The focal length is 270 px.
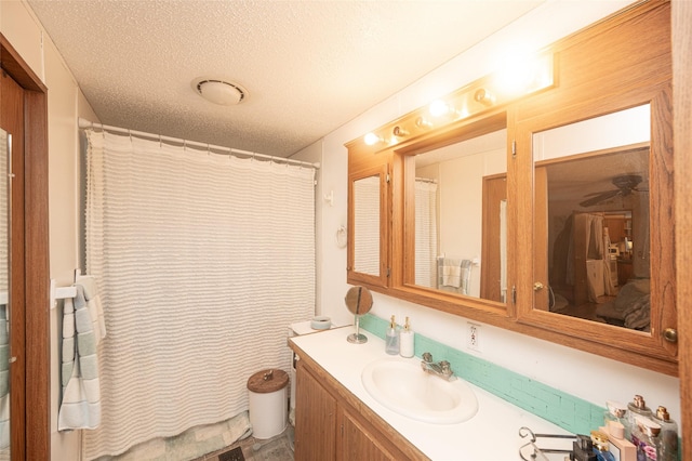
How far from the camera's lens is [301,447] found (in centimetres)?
153

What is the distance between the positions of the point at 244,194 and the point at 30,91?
1.19 m

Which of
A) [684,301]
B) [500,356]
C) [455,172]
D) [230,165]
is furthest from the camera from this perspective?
[230,165]

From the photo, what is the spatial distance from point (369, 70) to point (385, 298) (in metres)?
1.32

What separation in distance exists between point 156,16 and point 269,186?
127cm

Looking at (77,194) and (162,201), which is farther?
(162,201)

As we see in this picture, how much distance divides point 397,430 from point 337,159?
1.81 metres

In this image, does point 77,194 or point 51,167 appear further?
point 77,194

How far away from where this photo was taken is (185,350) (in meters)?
1.90

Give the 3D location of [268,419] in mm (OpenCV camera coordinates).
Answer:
(-564, 1377, 1944)

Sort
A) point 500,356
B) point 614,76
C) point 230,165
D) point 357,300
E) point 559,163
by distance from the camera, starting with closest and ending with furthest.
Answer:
point 614,76
point 559,163
point 500,356
point 357,300
point 230,165

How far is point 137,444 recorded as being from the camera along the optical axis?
1.79 metres

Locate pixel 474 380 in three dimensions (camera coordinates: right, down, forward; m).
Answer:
(0.56, 0.66, 1.17)

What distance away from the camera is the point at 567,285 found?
0.90 metres

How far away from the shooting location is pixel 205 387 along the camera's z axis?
1.97 metres

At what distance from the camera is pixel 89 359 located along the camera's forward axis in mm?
1306

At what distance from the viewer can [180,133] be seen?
7.61ft

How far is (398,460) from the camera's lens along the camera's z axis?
904 mm

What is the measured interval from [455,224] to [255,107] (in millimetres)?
1498

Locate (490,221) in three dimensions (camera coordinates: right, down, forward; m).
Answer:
(0.63, -0.04, 1.15)

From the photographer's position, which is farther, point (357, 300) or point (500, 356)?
point (357, 300)

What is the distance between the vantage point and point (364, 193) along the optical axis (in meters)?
1.76

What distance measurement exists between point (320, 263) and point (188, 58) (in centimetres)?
170
